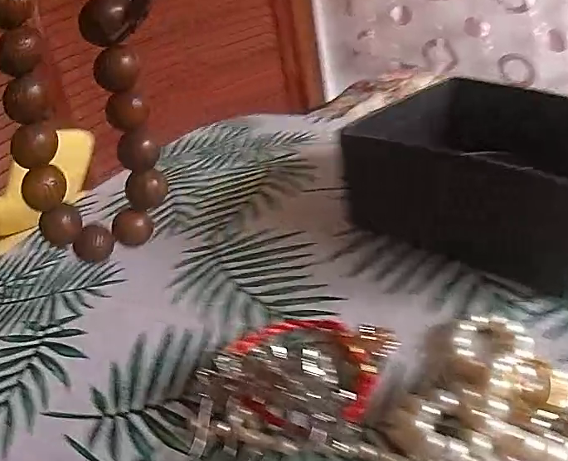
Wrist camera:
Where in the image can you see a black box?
[485, 182]
